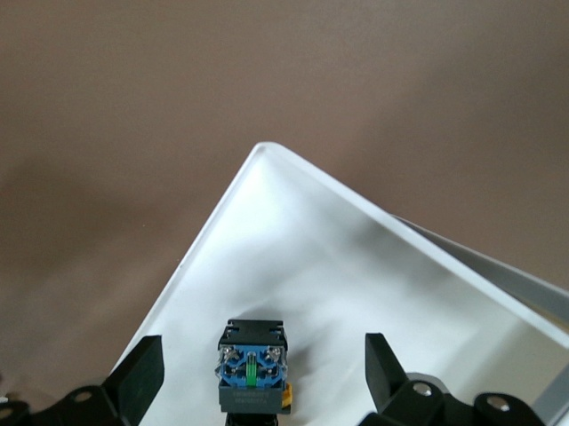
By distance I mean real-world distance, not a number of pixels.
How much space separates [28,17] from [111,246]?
0.841 ft

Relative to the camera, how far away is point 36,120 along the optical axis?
0.375 m

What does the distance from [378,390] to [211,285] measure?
0.102 m

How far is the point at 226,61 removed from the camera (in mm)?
371

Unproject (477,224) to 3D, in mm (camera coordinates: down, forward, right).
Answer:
(12, 411, 230)

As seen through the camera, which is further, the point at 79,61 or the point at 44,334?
the point at 44,334

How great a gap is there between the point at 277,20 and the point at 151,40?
0.449 ft

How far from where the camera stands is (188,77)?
37.3cm

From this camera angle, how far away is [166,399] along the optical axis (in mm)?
202

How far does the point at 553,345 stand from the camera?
19.8 cm

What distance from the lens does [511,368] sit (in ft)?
0.659

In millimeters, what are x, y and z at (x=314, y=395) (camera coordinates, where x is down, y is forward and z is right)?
(109, 206, 17)

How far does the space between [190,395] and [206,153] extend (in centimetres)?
25.7

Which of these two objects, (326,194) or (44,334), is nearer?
(326,194)

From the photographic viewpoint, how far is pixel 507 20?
14.67 inches

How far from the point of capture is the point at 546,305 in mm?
216

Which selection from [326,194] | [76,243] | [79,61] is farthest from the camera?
[76,243]

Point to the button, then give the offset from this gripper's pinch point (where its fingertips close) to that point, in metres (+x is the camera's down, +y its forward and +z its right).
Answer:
(253, 364), offset (0.016, 0.010, -0.006)
